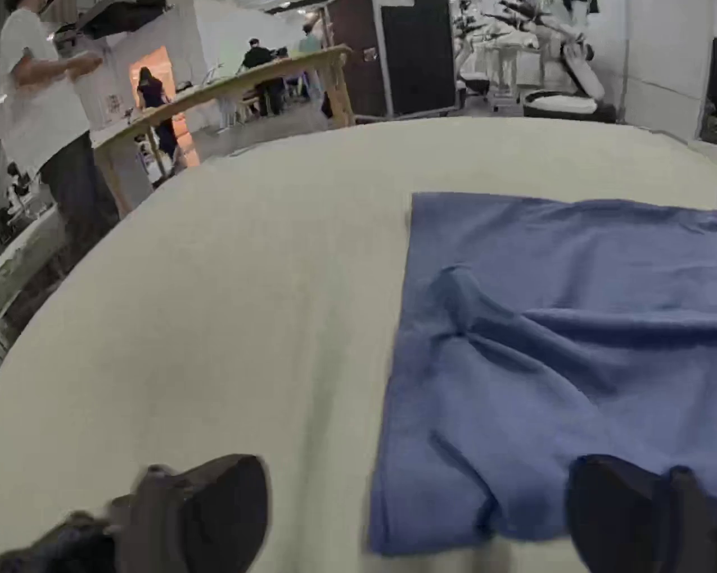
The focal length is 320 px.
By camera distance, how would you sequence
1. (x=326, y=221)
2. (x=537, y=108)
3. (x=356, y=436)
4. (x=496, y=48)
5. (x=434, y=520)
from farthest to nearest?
(x=496, y=48)
(x=537, y=108)
(x=326, y=221)
(x=356, y=436)
(x=434, y=520)

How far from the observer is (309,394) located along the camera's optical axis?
18.2cm

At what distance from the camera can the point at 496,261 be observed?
0.779ft

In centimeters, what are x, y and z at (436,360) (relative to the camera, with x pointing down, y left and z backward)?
(4.4, -4.5, -18.0)

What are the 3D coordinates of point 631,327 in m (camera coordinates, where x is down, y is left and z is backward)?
(0.023, -0.169, -0.148)

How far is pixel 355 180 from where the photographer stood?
452 mm

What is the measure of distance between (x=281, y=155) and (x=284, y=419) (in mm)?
654

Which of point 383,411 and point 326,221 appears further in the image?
point 326,221

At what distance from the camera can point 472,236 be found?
26.7 centimetres

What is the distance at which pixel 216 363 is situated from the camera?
220 mm

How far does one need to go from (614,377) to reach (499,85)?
4.52 m

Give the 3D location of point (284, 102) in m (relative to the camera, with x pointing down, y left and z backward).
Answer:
(-3.296, 1.448, -5.142)

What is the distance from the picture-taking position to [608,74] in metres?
2.09

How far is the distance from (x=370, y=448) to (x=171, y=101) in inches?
76.83

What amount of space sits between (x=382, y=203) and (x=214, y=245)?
216 millimetres

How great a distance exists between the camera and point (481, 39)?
3162 millimetres

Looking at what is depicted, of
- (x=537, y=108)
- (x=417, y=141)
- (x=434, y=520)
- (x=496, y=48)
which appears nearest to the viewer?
(x=434, y=520)

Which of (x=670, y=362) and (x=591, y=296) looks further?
(x=591, y=296)

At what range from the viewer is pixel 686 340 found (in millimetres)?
131

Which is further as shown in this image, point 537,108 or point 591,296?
point 537,108

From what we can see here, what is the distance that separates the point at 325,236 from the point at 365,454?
0.767 ft

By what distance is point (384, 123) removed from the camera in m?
0.79

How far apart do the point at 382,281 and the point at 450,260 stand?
5.8cm
